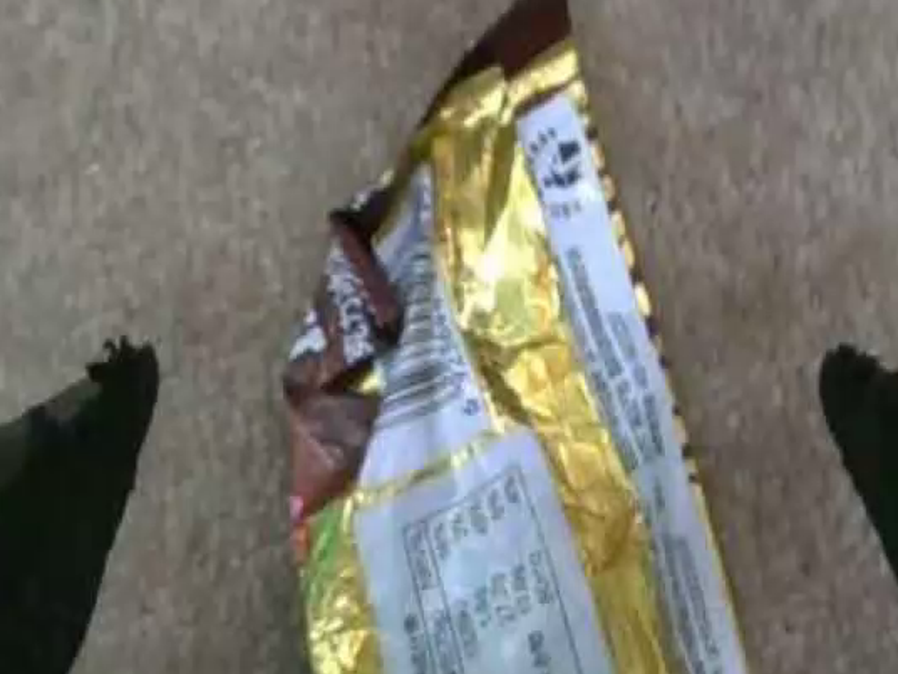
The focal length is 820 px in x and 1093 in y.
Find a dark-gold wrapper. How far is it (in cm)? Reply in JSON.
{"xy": [508, 527], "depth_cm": 13.0}
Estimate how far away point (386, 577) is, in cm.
13.1
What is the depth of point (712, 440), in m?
0.150
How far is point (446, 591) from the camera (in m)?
0.128
